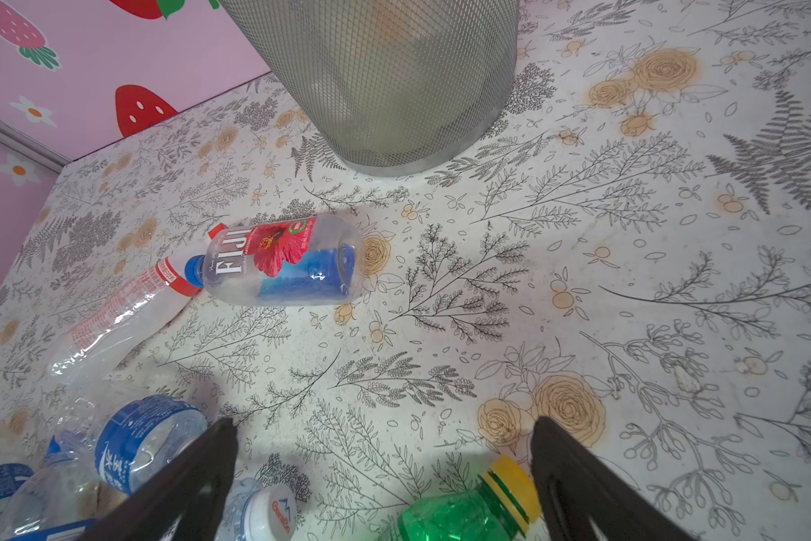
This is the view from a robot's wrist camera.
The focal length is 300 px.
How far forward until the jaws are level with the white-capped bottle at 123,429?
about 8.9 centimeters
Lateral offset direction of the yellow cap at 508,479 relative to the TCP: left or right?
right
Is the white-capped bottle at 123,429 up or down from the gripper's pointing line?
down
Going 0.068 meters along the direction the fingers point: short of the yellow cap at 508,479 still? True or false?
false
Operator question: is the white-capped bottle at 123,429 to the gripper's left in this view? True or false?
true
